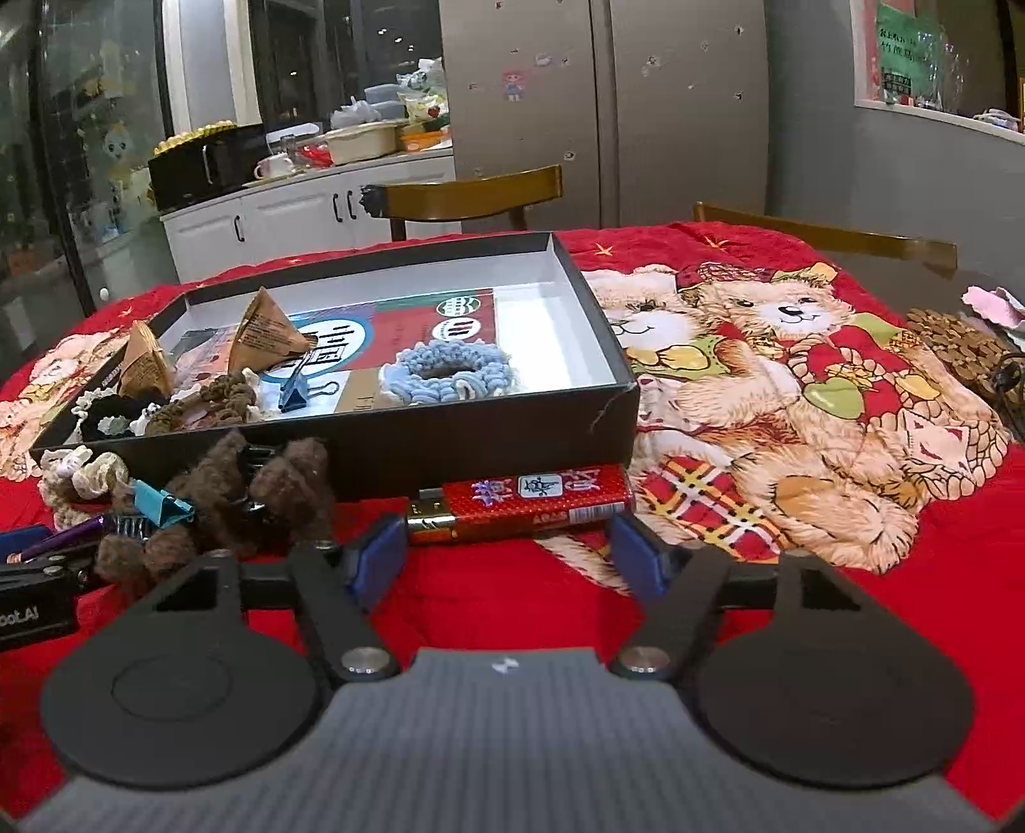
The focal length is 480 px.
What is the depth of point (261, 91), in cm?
165.5
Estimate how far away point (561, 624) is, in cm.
13.3
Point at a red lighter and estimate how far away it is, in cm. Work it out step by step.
Position in the image: (526, 505)
Edge pixels: (516, 476), (522, 534)
Size in the image = √((522 − 516)² + (534 − 476)²) = 58 px
Physical size ≈ 2.1 cm
Distance = focal length × physical size / size in the image = 480 × 2.1 / 58 = 17.4 cm
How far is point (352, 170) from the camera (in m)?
1.488
